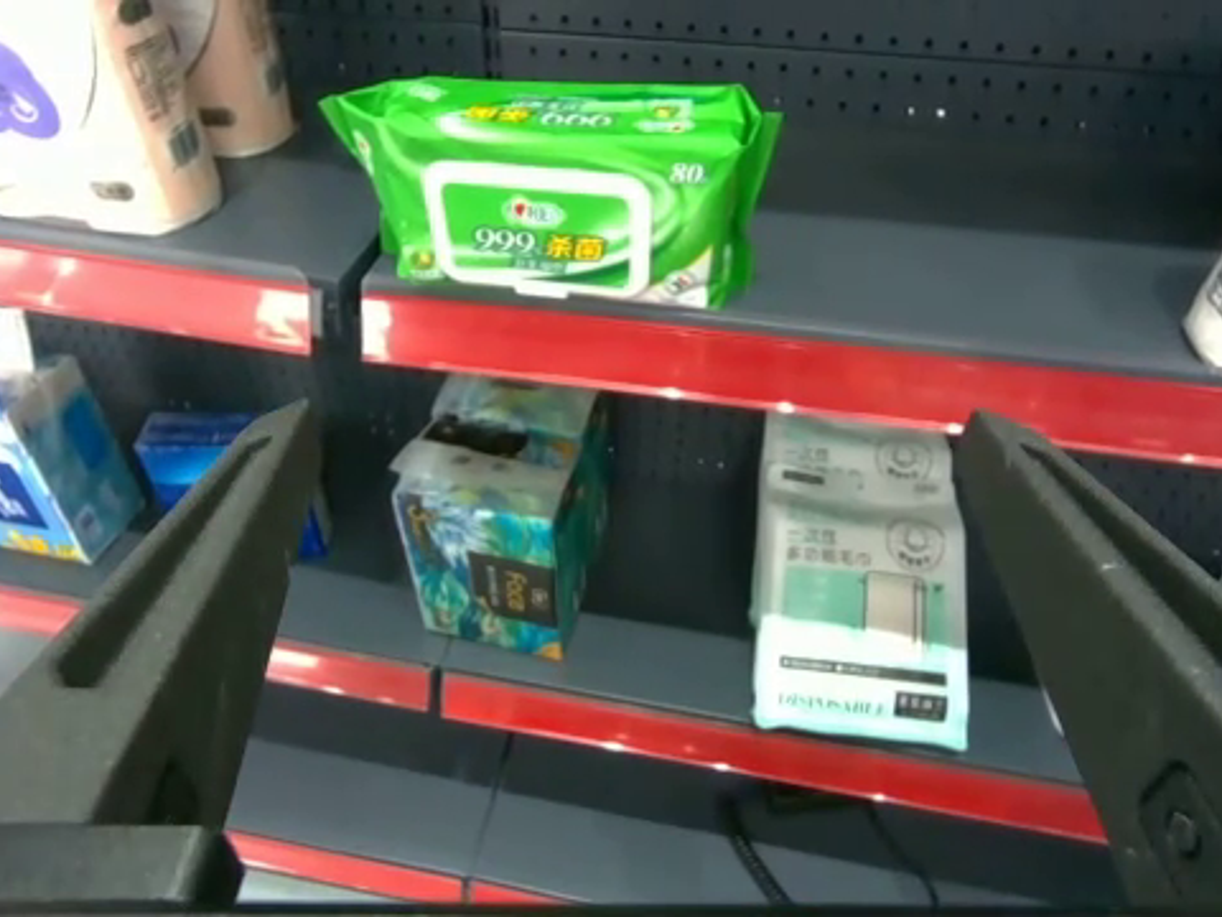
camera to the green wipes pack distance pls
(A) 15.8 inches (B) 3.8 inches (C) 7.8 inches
(A) 15.8 inches
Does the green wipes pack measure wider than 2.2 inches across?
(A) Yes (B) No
(A) Yes
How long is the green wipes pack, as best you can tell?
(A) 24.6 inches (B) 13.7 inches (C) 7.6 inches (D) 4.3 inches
(C) 7.6 inches
